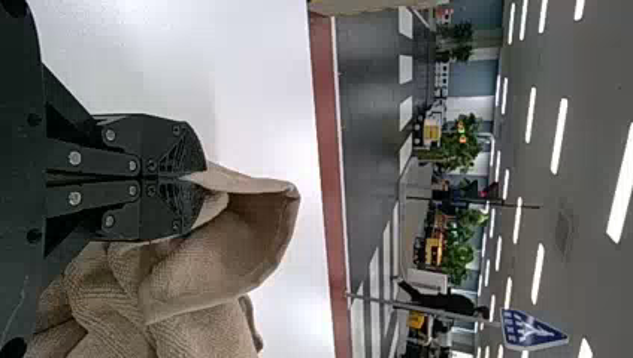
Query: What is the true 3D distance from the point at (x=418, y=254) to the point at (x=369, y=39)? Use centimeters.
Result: Approximately 707.0 centimeters.
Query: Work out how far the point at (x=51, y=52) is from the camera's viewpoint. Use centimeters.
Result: The camera is 19.8 centimeters from the point at (x=51, y=52).
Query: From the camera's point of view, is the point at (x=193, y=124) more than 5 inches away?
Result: yes
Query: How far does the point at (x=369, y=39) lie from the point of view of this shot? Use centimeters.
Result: It's 411.6 centimeters away.
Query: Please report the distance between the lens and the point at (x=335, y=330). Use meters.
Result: It's roughly 3.360 meters from the lens.
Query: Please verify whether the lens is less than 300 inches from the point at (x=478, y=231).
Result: no
